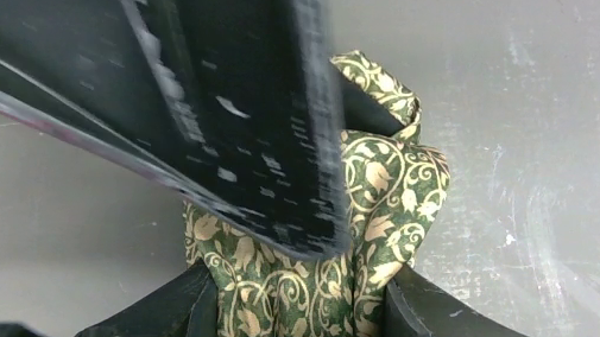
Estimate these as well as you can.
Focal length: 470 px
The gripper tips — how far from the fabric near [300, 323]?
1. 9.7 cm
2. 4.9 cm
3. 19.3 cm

2

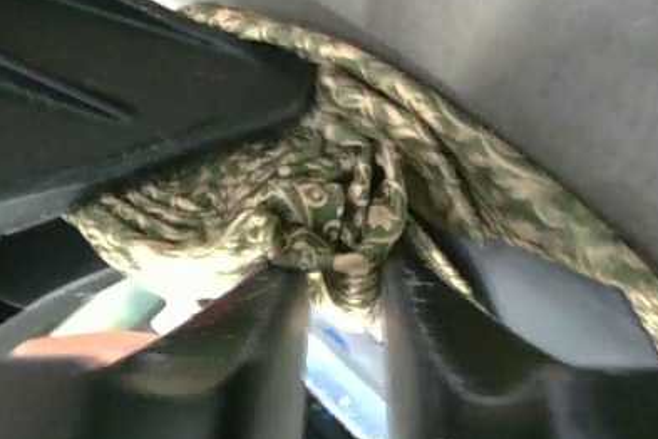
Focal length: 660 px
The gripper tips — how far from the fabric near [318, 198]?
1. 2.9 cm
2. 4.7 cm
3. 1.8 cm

1

